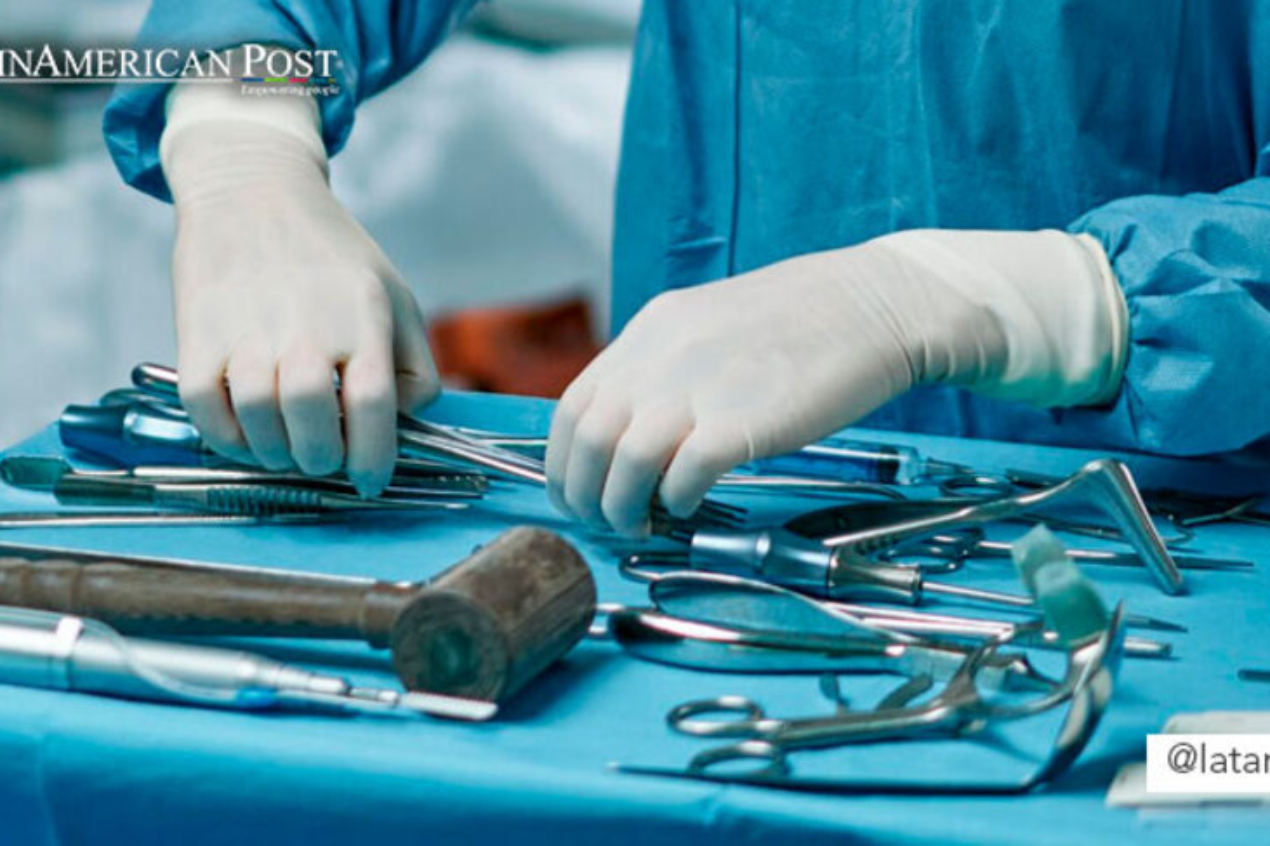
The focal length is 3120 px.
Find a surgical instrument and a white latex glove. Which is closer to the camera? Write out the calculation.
Surgical instrument: at (65, 659), depth: about 103.3 cm
White latex glove: at (827, 356), depth: about 118.7 cm
Depths: 103.3 < 118.7
Closer: surgical instrument
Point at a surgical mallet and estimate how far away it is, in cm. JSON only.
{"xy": [409, 621], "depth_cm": 102.1}
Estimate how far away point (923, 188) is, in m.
1.384
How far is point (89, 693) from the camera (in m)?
1.038
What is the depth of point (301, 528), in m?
1.206
